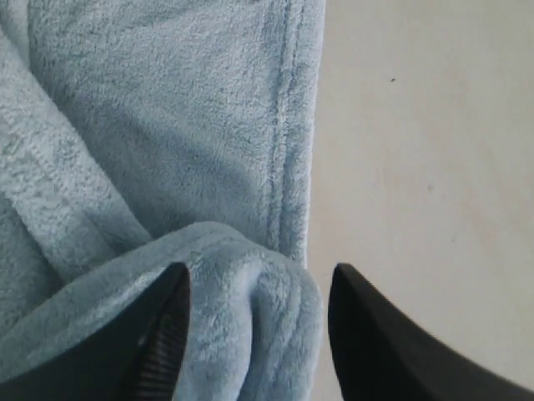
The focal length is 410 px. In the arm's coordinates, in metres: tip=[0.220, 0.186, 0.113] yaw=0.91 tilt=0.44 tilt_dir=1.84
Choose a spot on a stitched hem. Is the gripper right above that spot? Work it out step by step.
Stitched hem: at (284, 126)
Where the gripper would land: (204, 236)
Error right in the picture ≈ 0.047 m
Error up in the picture ≈ 0.065 m
Picture right, in the arm's axes = (cos(yaw), sin(yaw)) = (cos(0.91), sin(0.91)) = (0.614, 0.790)
Picture up, in the arm's axes = (-sin(yaw), cos(yaw)) = (-0.790, 0.614)
Move = error right × picture right + error up × picture up = 0.047 × (0.614, 0.790) + 0.065 × (-0.790, 0.614) = (-0.022, 0.077) m
Target = tip + move = (0.220, 0.186) + (-0.022, 0.077) = (0.198, 0.263) m
Distance to move = √((-0.022)² + 0.077²) = 0.080 m
Lined up (within 0.02 m)? 0.080 ≥ 0.02, so no
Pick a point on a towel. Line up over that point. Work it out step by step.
Towel: at (184, 142)
Where the gripper would land: (204, 236)
Error right in the picture ≈ -0.013 m
Error up in the picture ≈ 0.054 m
Picture right, in the arm's axes = (cos(yaw), sin(yaw)) = (cos(0.91), sin(0.91)) = (0.614, 0.790)
Picture up, in the arm's axes = (-sin(yaw), cos(yaw)) = (-0.790, 0.614)
Move = error right × picture right + error up × picture up = -0.013 × (0.614, 0.790) + 0.054 × (-0.790, 0.614) = (-0.051, 0.023) m
Target = tip + move = (0.220, 0.186) + (-0.051, 0.023) = (0.169, 0.209) m
Distance to move = √((-0.051)² + 0.023²) = 0.056 m
Lined up already (within 0.02 m)? 0.056 ≥ 0.02, so no
